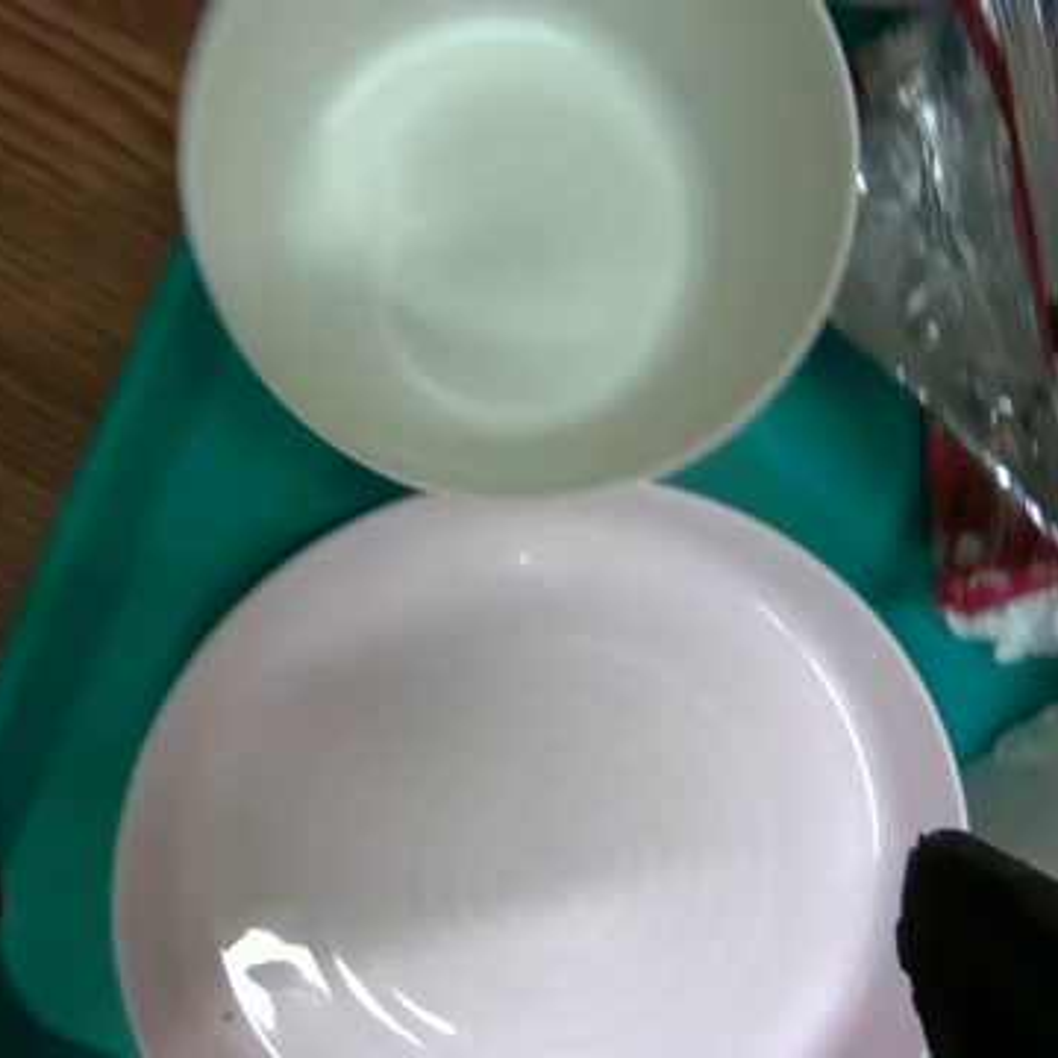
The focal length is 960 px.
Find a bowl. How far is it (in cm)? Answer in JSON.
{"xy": [518, 189], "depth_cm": 20.4}
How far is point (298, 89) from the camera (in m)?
0.183
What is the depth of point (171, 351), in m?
0.201
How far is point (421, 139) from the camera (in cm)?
20.0
